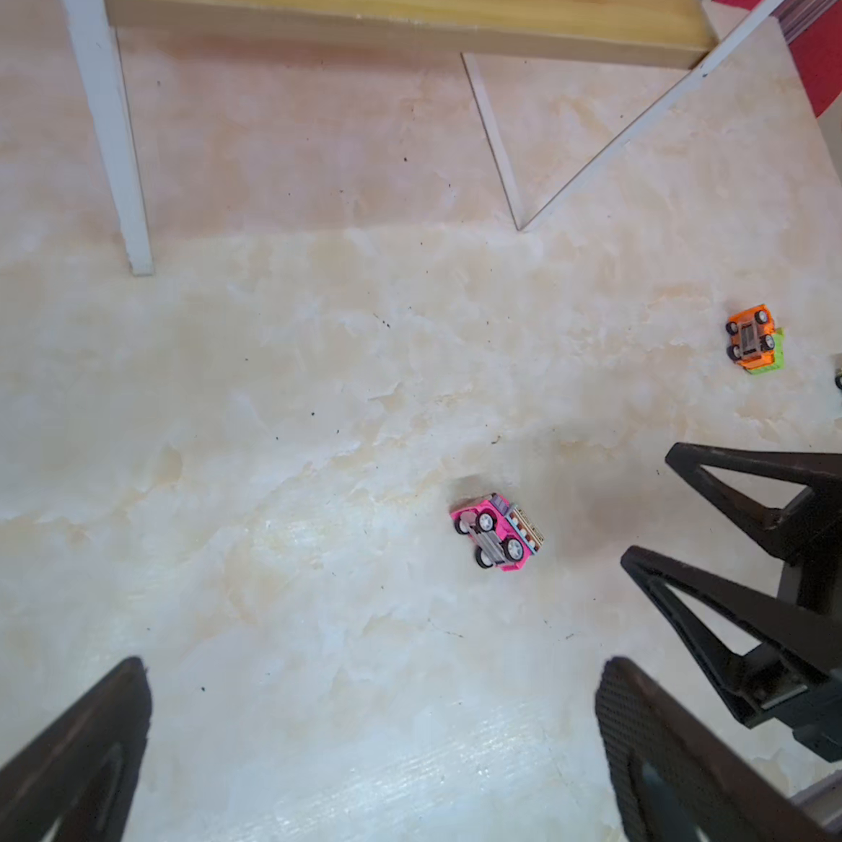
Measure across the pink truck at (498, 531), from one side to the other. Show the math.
Physical size ≈ 3.6 cm
Opposite edges: (475, 546), (525, 515)
Apparent size = √((525 - 475)² + (546 - 515)²) = 59 px
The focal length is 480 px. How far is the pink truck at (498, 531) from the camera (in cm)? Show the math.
Distance from the camera = focal length × physical size / apparent size = 480 × 3.6 / 59 = 29.3 cm
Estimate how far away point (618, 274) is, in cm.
41.3
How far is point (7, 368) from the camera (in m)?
0.26
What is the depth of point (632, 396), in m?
0.39
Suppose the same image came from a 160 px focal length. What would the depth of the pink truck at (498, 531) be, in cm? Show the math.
Distance from the camera = focal length × physical size / apparent size = 160 × 3.6 / 59 = 9.8 cm
